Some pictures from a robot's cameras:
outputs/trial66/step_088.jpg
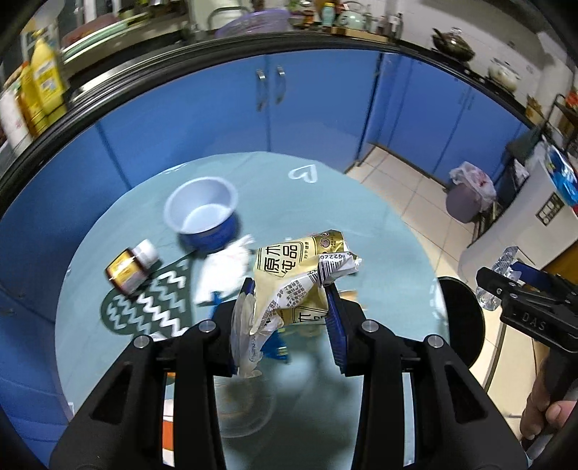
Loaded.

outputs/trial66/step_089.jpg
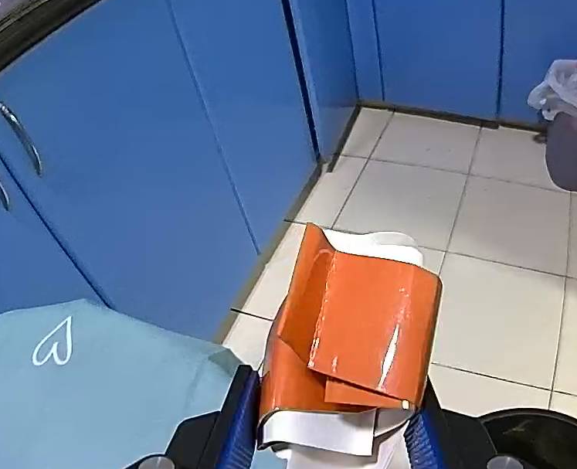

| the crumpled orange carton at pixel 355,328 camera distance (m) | 0.10 |
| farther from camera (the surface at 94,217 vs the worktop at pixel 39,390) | surface at 94,217 |
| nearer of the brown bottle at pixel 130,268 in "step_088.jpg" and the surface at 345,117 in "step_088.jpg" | brown bottle at pixel 130,268 in "step_088.jpg" |
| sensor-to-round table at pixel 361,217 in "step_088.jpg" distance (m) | 0.30 |
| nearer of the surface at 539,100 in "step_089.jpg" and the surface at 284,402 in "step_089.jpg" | surface at 284,402 in "step_089.jpg" |
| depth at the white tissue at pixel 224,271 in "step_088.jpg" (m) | 0.22 |
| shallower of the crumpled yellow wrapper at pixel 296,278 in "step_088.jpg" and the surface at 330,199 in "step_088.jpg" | crumpled yellow wrapper at pixel 296,278 in "step_088.jpg" |
